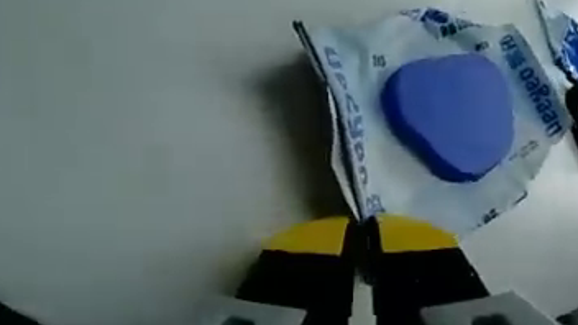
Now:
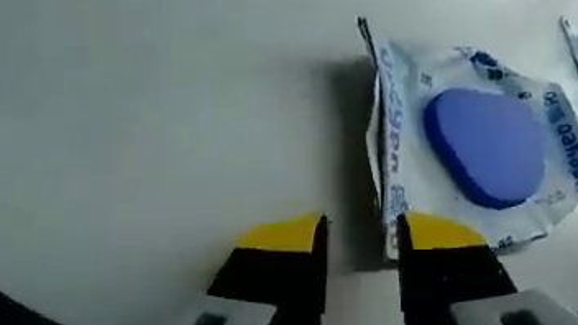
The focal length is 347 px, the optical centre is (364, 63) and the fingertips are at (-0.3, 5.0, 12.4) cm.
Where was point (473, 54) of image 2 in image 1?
[423, 14]
